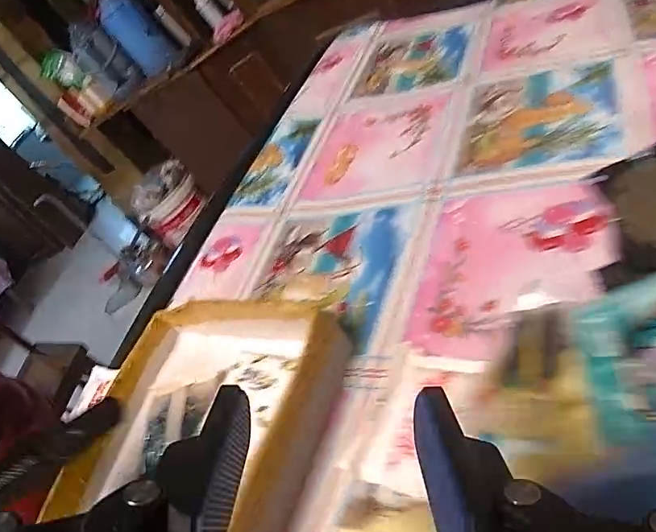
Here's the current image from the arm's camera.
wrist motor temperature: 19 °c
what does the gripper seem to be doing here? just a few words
sorting small items at a table

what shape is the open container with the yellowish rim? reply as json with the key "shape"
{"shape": "rectangular"}

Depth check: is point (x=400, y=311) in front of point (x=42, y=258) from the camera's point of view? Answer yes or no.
yes

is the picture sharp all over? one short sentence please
no, parts of it are blurry, especially the items at the lower right.

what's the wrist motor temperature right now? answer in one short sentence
the wrist motor is at 19 °c.

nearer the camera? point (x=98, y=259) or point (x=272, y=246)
point (x=272, y=246)

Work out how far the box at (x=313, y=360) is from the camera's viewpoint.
26.2 centimeters

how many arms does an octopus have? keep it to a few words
eight arms

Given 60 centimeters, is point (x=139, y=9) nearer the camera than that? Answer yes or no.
no

